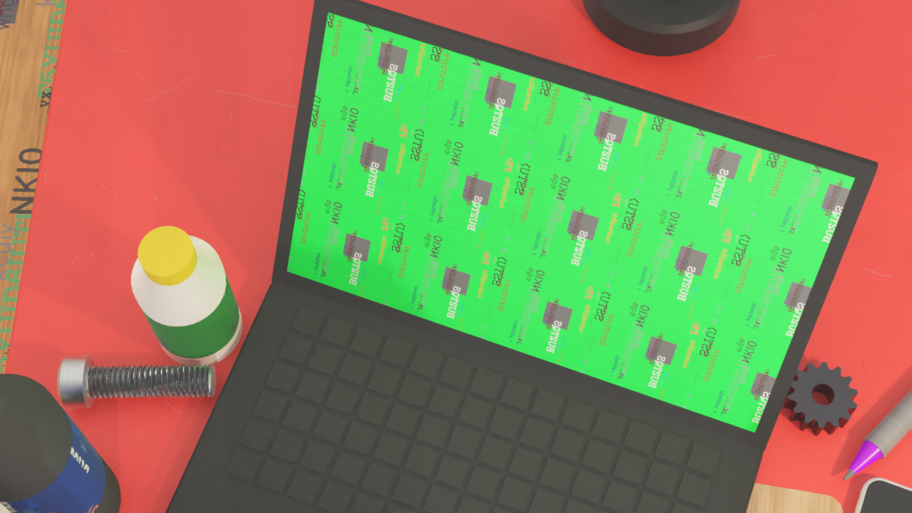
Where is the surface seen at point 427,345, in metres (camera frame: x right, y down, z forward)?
(-0.017, 0.053, 0.883)

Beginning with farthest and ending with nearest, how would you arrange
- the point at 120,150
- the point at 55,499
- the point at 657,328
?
the point at 120,150, the point at 657,328, the point at 55,499

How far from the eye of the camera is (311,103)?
83.4 centimetres

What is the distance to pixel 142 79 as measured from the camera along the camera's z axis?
977 millimetres

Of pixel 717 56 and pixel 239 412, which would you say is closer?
pixel 239 412

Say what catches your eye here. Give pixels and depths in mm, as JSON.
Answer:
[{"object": "gear", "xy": [826, 387], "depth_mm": 872}, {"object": "bolt", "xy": [129, 381], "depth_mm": 867}]

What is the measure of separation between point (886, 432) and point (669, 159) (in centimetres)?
21.7

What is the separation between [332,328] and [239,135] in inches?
6.14

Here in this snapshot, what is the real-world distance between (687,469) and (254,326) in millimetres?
270

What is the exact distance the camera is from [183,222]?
93.3 cm

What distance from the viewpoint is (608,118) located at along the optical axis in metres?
0.784

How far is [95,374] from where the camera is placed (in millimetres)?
868

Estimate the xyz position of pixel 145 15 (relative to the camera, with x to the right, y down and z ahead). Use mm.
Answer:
(-209, -162, 997)

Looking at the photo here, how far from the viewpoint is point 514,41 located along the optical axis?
986 millimetres

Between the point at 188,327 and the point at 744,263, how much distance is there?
311 millimetres

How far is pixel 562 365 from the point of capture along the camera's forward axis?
34.17 inches

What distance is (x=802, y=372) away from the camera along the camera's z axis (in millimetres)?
872

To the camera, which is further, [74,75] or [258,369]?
[74,75]
